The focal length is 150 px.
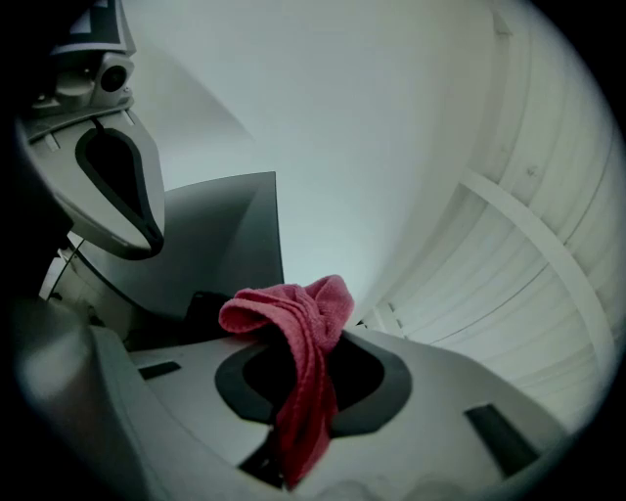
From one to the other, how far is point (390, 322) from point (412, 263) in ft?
2.88

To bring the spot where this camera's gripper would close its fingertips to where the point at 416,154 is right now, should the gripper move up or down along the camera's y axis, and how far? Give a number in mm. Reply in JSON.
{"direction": "up", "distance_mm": 492}

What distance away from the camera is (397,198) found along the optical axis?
27.51 inches

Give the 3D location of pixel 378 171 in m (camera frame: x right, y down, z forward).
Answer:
(0.280, -0.344, 0.585)

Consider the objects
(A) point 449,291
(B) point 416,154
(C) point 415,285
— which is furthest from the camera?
(C) point 415,285

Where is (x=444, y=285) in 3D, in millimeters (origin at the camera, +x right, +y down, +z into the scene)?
(1093, 306, 993)

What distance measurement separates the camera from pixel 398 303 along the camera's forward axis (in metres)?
1.60

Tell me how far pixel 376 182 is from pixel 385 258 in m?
0.66

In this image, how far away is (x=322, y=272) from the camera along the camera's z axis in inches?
41.01

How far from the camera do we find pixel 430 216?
2.751 ft

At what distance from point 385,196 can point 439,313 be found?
1190 millimetres

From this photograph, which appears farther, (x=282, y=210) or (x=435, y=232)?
(x=435, y=232)

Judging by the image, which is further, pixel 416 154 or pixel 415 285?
pixel 415 285

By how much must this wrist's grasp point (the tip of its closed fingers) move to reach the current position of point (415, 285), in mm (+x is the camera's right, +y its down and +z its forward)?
(1039, 320, 1226)

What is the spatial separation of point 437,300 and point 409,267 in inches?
16.12

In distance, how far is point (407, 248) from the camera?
1.04 meters

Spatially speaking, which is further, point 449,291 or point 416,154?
point 449,291

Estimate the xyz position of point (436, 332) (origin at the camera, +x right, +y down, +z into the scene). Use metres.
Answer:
(1.133, 0.775, 1.035)

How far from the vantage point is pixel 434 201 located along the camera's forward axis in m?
0.75

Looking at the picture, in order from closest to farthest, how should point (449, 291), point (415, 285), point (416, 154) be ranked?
point (416, 154) → point (449, 291) → point (415, 285)

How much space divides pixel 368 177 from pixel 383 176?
82mm

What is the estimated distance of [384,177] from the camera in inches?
23.98

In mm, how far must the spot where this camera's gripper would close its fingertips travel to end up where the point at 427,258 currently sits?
1485

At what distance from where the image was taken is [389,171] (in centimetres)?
58.9

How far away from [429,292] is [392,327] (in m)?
0.74

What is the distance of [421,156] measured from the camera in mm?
541

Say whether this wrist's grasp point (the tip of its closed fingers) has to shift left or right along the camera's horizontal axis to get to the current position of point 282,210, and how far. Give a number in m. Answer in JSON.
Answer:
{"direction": "left", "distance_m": 0.141}
